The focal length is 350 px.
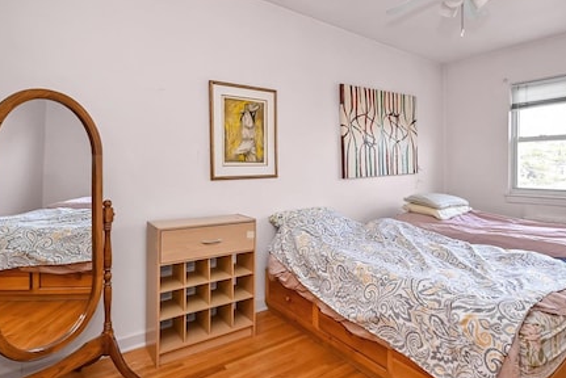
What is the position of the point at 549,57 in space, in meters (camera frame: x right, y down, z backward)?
(2.85, -1.41, -3.35)

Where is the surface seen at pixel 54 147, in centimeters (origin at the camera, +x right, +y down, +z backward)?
(-116, -22, -196)

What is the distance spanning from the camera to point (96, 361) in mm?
2276

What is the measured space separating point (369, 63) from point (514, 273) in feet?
8.41

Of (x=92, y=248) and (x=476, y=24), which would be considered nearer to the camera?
(x=92, y=248)

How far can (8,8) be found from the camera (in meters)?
2.02

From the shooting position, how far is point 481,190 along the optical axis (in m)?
4.06

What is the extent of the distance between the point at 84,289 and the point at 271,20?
7.69ft

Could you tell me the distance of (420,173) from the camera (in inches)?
164

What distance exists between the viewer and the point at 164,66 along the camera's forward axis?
8.12ft

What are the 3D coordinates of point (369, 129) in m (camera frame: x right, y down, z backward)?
(0.94, -0.64, -3.60)

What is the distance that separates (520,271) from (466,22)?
2411 mm

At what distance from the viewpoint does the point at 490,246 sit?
238 centimetres

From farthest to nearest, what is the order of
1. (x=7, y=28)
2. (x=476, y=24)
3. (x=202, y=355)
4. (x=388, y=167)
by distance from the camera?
1. (x=388, y=167)
2. (x=476, y=24)
3. (x=202, y=355)
4. (x=7, y=28)

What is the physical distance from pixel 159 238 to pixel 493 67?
4021 millimetres

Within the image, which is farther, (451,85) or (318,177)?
(451,85)

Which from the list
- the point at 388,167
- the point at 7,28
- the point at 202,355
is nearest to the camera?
the point at 7,28

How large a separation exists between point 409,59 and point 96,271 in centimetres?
373

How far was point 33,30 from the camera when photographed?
209 cm

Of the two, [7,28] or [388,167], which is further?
[388,167]

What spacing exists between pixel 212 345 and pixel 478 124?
3.78 m

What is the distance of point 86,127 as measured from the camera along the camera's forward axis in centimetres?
199

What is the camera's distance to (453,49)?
3.77 metres
